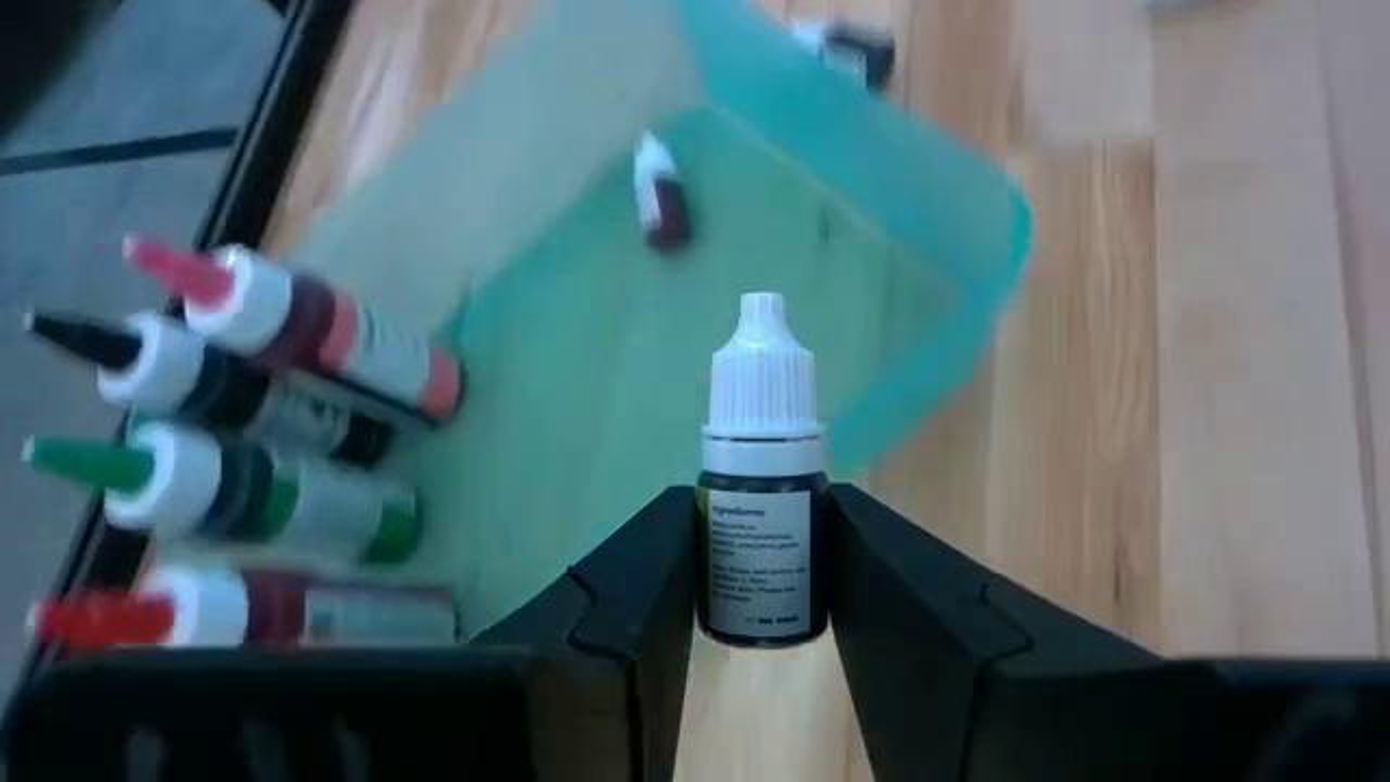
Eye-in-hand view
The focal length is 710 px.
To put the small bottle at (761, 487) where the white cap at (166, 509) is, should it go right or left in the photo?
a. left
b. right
a.
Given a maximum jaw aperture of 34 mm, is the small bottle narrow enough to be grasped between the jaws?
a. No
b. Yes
b.
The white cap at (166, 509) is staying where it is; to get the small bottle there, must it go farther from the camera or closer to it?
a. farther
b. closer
a.
